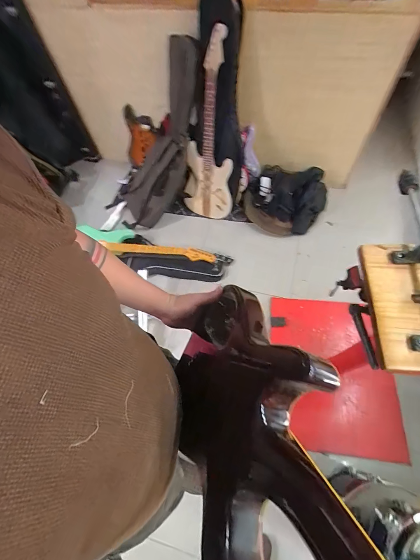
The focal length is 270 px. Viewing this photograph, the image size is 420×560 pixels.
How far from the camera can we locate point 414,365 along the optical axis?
528mm

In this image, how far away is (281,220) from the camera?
177.9cm

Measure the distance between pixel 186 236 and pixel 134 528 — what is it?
1.77m

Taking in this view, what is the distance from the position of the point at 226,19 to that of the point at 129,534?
1578 mm

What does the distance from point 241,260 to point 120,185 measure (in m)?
1.11

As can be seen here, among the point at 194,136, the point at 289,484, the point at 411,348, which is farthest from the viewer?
the point at 194,136

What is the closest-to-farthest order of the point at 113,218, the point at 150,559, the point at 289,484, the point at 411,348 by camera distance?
the point at 289,484
the point at 411,348
the point at 150,559
the point at 113,218

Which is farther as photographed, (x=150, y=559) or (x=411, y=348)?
(x=150, y=559)

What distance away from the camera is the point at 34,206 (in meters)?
0.23

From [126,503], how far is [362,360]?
1.05m

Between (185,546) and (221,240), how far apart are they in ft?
5.19

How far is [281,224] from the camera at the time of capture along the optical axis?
1.76 m

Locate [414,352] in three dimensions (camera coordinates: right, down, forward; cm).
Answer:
(40.4, 14.3, 54.0)

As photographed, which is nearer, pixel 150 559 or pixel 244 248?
pixel 150 559

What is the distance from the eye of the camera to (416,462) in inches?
47.73

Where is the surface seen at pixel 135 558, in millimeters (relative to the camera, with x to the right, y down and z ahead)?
(-288, 1076, 1054)

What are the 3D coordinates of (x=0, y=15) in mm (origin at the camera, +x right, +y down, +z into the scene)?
(-1164, -1465, 1516)

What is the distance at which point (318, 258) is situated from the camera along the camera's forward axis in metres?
1.66

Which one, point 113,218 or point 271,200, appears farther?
point 113,218

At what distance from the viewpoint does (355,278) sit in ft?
2.54

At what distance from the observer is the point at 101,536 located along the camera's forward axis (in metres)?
0.24

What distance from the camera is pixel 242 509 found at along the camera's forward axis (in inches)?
11.47

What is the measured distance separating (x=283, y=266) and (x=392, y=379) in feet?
2.70
